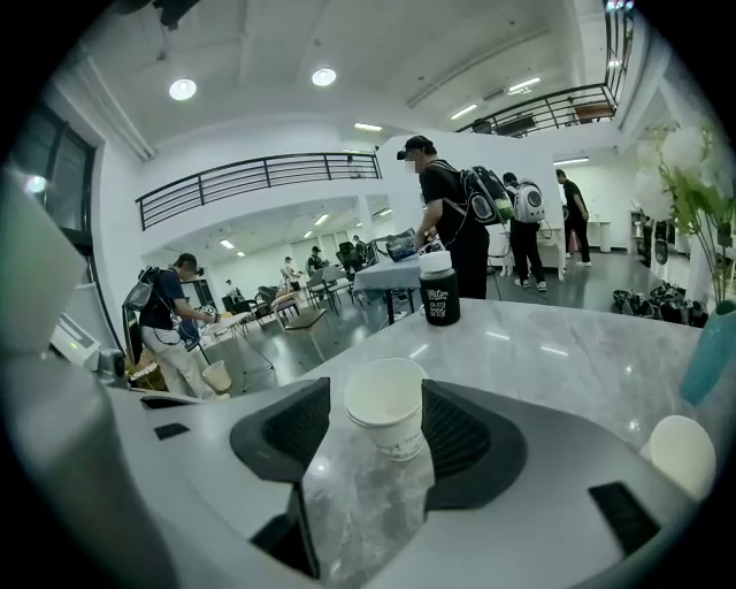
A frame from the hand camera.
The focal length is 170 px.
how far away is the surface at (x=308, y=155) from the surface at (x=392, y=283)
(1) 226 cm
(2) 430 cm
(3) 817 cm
2

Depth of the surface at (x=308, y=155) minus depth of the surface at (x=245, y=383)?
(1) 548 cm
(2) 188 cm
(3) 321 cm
2

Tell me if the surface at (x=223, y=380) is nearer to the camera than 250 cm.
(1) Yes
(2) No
1

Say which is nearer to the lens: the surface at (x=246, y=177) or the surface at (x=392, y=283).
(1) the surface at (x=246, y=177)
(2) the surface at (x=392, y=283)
2

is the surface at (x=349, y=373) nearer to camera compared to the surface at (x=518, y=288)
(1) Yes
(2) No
1

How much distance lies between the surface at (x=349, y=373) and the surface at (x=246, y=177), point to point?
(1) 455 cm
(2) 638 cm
1

